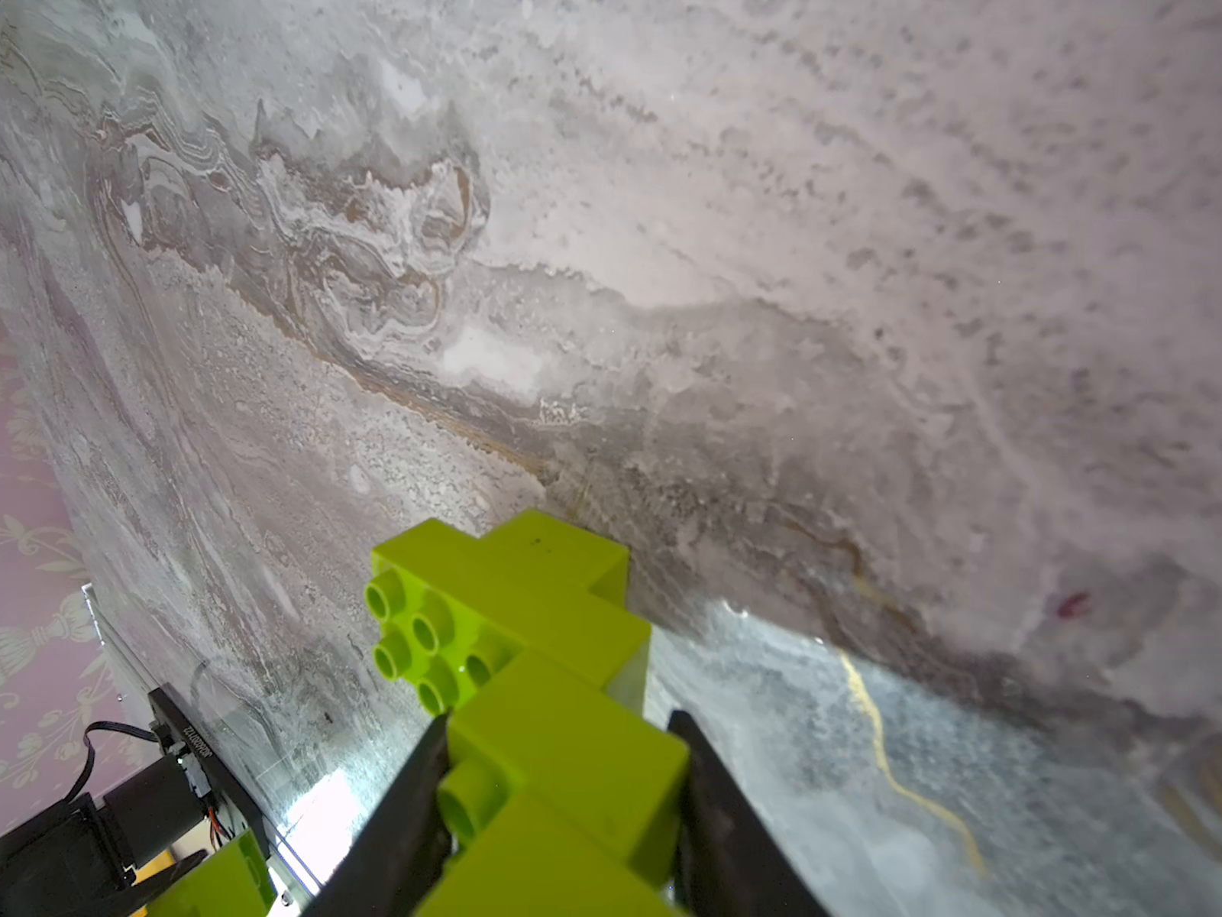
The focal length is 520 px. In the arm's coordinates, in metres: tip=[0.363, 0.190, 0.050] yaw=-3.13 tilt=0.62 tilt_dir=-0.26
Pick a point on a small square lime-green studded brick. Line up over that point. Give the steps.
Small square lime-green studded brick: pixel (541, 737)
Going straight down, the gripper lands at: (651, 627)
Gap right in the picture ≈ 0.006 m (measured in the arm's xy plane; from this camera angle, the point appears left of the landing spot)
Gap up in the picture ≈ 0.016 m (measured in the arm's xy plane; from this camera angle, the point appears below the landing spot)
Picture right, in the arm's axes = (cos(yaw), sin(yaw)) = (cos(-3.13), sin(-3.13)) = (-1.000, -0.012)
Picture up, in the arm's axes = (-sin(yaw), cos(yaw)) = (0.012, -1.000)
Move = gap right × picture right + gap up × picture up = 0.006 × (-1.000, -0.012) + 0.016 × (0.012, -1.000) = (-0.006, -0.016) m
New position = tip + move = (0.363, 0.190) + (-0.006, -0.016) = (0.357, 0.174) m
Distance to move = √((-0.006)² + (-0.016)²) = 0.017 m
Already lined up (within 0.02 m)? 0.017 < 0.02, so yes
